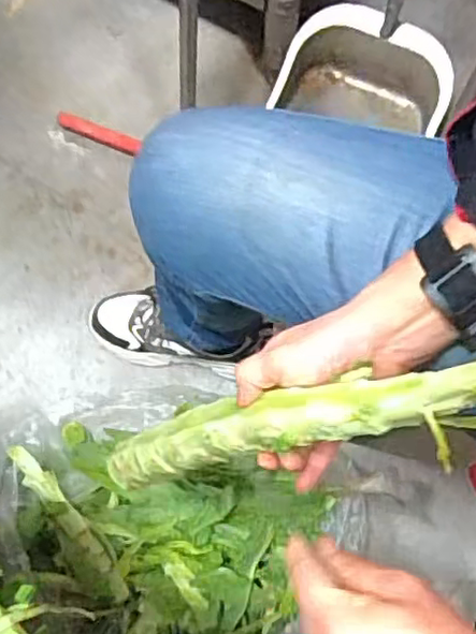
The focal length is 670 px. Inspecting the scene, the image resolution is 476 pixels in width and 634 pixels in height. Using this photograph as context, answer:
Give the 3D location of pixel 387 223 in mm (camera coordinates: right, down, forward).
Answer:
(94, -57, 441)

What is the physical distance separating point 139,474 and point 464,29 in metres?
0.98

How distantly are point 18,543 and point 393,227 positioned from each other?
61.1 cm

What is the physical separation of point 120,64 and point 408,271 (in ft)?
2.83

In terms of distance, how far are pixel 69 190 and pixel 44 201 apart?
0.137 feet

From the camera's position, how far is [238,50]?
1.19 meters

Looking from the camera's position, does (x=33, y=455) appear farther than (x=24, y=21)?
No

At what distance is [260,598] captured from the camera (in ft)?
2.65

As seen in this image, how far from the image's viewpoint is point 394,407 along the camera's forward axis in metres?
0.35

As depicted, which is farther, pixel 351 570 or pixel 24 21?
pixel 24 21

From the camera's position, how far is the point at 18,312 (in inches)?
39.29

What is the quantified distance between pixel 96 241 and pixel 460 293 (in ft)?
2.42

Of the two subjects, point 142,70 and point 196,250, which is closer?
point 196,250

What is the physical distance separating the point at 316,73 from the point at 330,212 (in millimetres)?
731

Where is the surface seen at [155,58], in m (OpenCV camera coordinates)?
(-0.135, -0.409, 1.145)

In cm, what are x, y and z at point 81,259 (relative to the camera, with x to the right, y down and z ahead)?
(-23.8, -8.4, 102.1)

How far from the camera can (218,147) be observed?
1.517ft

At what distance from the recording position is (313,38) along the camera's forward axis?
104.9 centimetres

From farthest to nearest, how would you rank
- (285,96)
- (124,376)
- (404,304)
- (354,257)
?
(285,96) > (124,376) > (354,257) > (404,304)

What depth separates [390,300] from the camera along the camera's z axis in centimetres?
40.8

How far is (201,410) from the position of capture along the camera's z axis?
496mm

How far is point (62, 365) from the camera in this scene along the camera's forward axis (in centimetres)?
96.5

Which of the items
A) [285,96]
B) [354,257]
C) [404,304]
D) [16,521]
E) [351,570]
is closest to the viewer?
[351,570]
